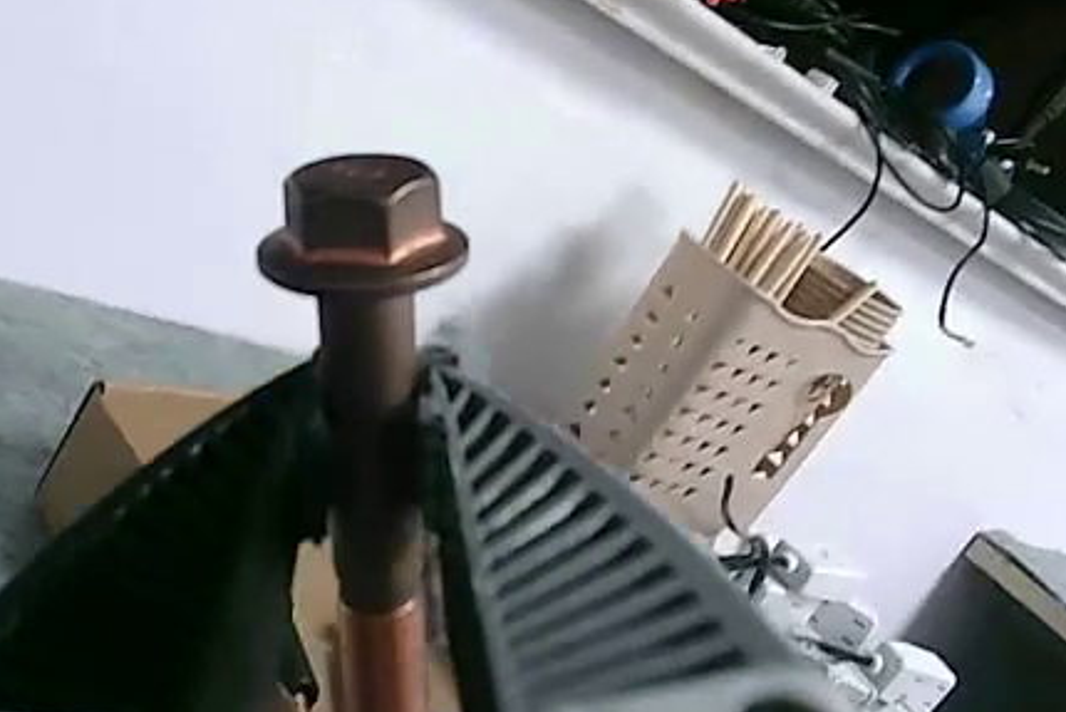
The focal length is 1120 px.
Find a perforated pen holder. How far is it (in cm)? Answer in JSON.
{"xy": [720, 385], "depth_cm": 60.8}
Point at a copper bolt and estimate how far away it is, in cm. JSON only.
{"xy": [350, 269], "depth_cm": 11.6}
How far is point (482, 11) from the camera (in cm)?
55.6
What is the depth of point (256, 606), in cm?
9.4
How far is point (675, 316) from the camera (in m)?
0.62
